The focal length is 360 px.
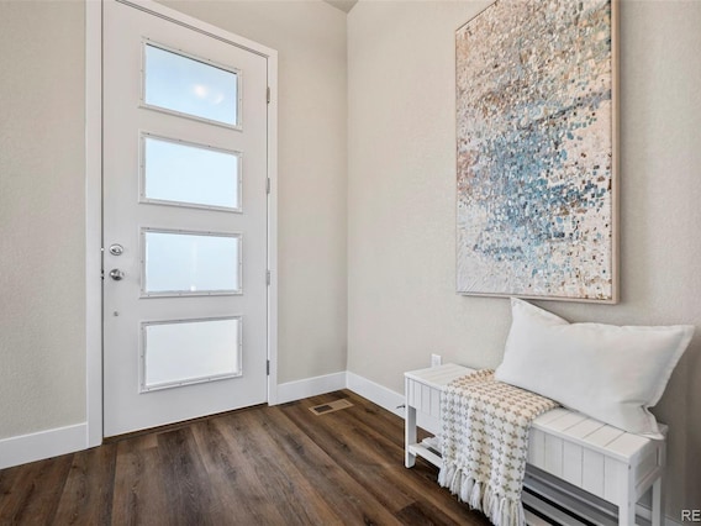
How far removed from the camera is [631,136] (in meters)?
1.24

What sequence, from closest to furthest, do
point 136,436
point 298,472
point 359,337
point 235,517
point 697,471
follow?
point 697,471
point 235,517
point 298,472
point 136,436
point 359,337

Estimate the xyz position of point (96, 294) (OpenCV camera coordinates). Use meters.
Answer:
(-1.36, 0.17, 1.99)

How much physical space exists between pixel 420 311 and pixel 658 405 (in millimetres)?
1188

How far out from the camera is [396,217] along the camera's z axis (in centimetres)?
235

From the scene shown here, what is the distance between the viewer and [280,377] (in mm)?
2565

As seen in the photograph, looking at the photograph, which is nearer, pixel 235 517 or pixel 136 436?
pixel 235 517

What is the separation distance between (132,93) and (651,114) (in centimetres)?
249

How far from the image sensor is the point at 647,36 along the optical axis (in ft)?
3.94

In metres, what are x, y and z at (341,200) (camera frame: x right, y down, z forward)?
(-0.07, -0.50, 2.86)

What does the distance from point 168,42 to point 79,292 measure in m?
1.54

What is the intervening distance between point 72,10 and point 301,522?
8.83ft

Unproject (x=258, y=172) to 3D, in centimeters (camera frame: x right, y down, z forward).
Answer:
(-63, -62, 249)

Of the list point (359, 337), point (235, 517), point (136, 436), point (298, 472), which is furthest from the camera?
point (359, 337)

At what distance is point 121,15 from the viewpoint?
207cm

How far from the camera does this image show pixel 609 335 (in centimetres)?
116

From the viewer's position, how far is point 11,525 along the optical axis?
139cm

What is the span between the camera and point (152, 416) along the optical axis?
7.03ft

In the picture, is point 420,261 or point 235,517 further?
point 420,261

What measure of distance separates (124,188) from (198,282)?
66 centimetres

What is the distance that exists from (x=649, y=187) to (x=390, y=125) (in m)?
1.58

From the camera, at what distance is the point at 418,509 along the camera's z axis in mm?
1406

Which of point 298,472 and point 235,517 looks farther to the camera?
point 298,472
